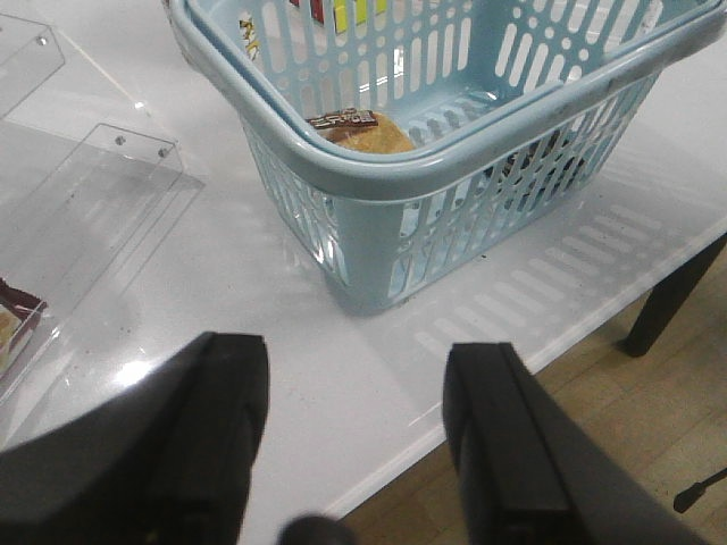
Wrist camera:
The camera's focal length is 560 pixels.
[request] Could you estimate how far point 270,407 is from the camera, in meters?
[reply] approximately 0.377 m
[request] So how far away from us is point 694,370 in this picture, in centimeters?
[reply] approximately 125.0 cm
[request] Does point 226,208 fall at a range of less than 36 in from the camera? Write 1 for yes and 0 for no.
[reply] 1
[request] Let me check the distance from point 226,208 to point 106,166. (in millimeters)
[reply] approximately 126 mm
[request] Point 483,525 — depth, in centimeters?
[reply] approximately 8.0 cm
